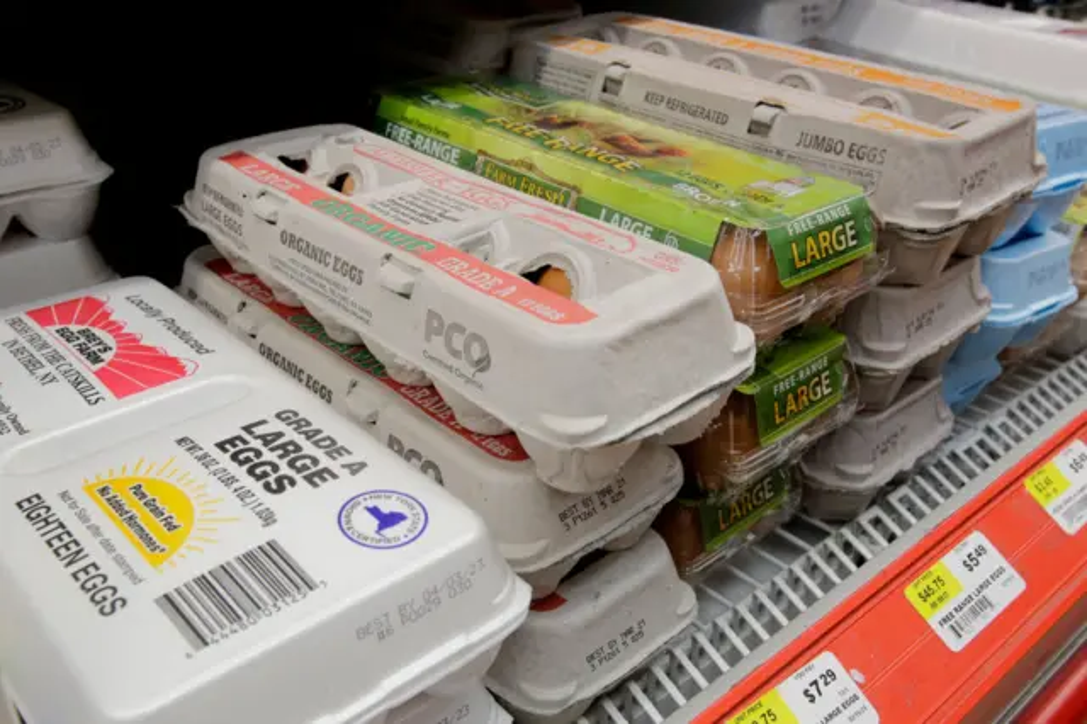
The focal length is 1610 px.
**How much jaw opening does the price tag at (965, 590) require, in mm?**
around 54 mm

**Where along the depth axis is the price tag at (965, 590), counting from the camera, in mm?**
around 876 mm

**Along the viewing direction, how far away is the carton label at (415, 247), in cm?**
around 74 cm

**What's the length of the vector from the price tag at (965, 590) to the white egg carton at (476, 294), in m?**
around 0.35 m

